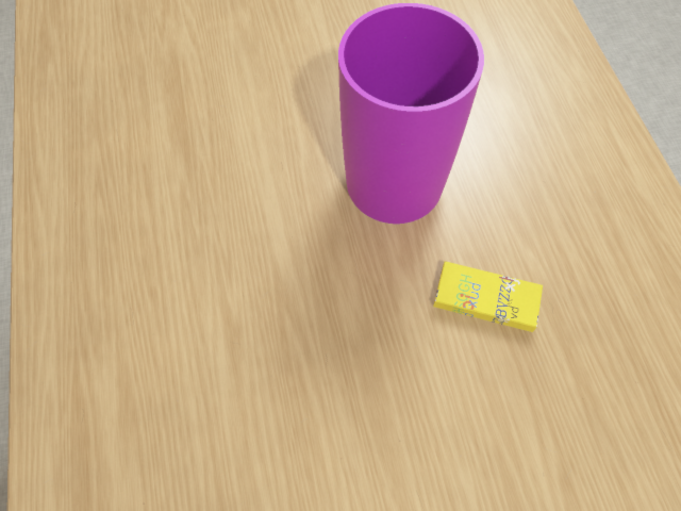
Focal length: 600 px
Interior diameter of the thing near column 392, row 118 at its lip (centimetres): 8.4 centimeters
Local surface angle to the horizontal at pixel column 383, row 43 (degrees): 89°
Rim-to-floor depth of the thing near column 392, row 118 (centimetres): 13.9 centimeters
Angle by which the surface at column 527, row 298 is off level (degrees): 0°
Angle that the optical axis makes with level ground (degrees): 63°
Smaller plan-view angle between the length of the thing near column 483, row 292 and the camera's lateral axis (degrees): 16°
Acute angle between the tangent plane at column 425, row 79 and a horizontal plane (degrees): 88°
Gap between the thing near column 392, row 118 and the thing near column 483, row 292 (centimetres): 4.5 centimeters
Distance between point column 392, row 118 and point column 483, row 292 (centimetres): 15.6 centimeters
